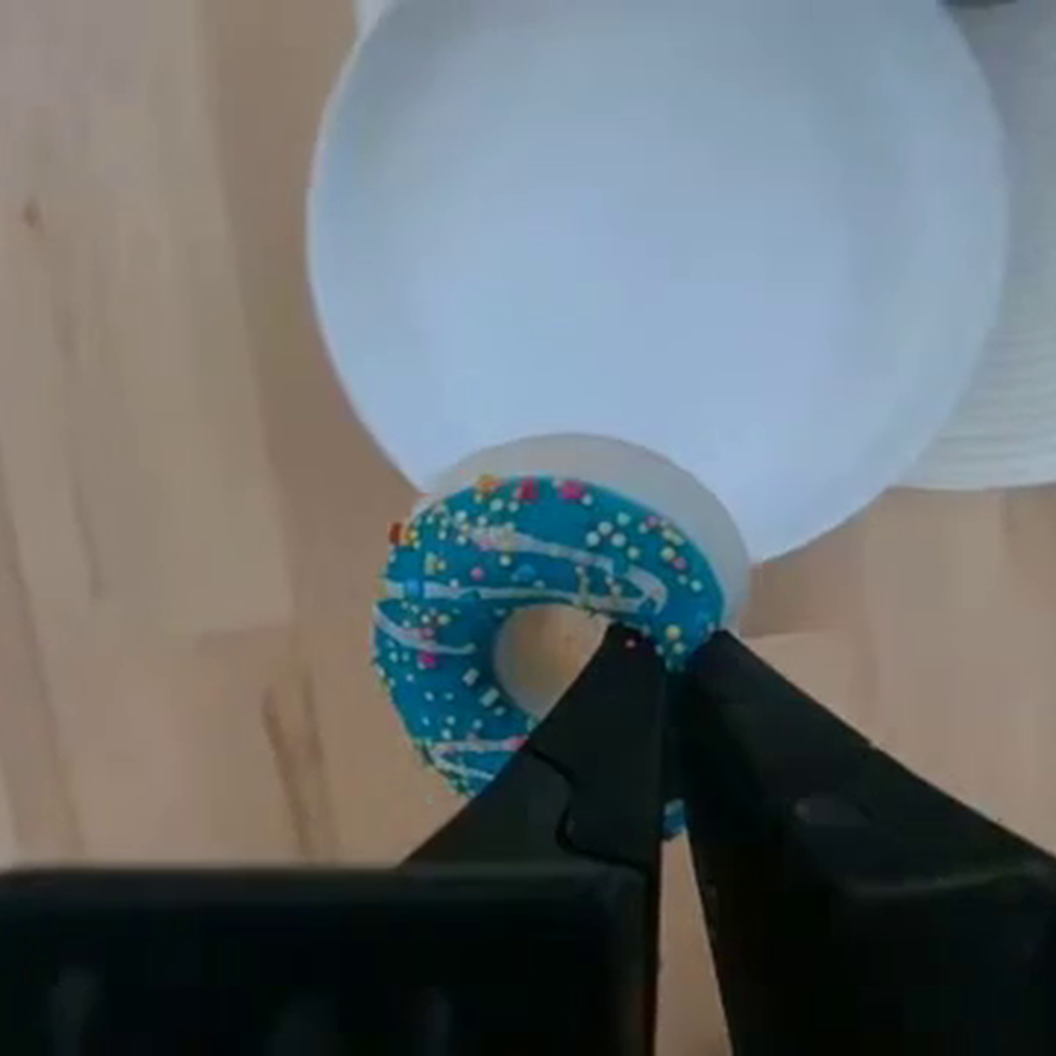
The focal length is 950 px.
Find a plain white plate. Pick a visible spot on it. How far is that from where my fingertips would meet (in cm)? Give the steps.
Where the fingertips would meet: pixel (665, 687), depth ≈ 10.9 cm
Plain white plate: pixel (655, 200), depth ≈ 28.5 cm
Forward = object depth − fingertip depth = 28.5 − 10.9 = 17.6 cm
Right of the fingertips ≈ 1.4 cm
Down from the fingertips ≈ -11.6 cm
Distance = √(forward² + right² + down²) = √(17.6² + 1.4² + (-11.6)²) = 21.1 cm
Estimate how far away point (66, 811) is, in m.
0.343
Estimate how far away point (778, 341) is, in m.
0.290
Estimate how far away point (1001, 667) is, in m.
0.311
